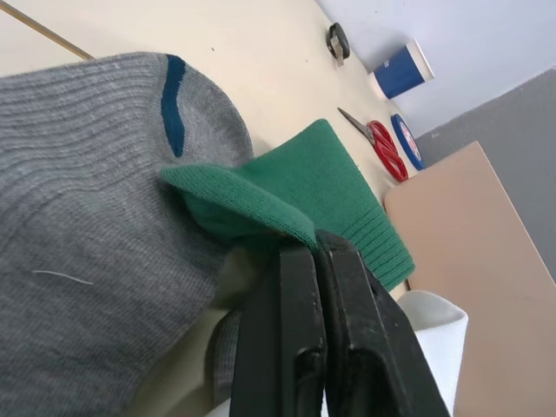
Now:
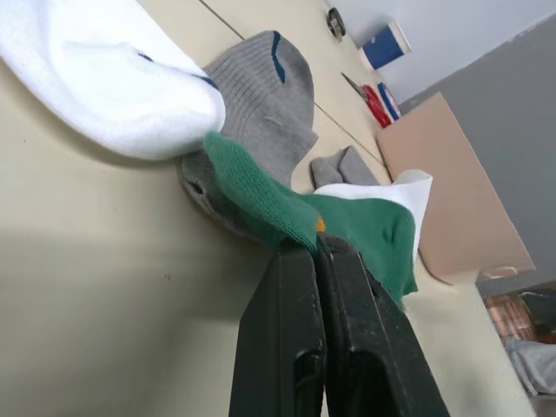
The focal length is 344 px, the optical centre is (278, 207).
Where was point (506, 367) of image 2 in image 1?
out of view
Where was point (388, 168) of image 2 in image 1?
hidden
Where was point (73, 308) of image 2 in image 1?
out of view
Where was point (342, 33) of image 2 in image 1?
[345, 55]
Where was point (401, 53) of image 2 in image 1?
[422, 80]
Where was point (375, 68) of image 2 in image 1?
[389, 97]
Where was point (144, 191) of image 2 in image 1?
out of view
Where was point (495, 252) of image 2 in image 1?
out of view
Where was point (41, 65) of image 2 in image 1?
out of view
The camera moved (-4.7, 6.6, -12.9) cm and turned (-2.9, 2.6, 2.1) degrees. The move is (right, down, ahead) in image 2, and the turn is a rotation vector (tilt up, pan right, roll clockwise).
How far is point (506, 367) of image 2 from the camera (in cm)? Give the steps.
Same point in image 1: out of view, so can't triangulate
Depth by eye: about 57.6 cm
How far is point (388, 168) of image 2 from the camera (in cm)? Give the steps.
Same point in image 1: hidden, so can't triangulate
Depth by eye: about 44.1 cm
